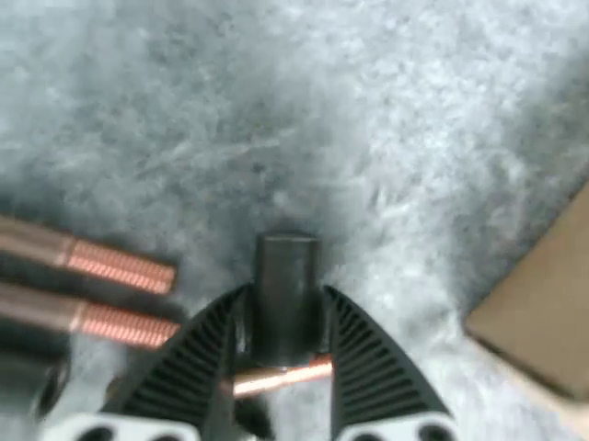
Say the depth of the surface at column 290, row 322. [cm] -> 11.5 cm
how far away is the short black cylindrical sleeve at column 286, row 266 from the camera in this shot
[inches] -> 4.5 in
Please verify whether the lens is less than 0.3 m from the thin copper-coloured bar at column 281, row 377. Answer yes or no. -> yes
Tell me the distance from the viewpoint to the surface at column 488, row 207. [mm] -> 138 mm
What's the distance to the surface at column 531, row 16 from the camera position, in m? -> 0.134 m
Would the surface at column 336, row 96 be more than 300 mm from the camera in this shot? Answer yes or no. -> no
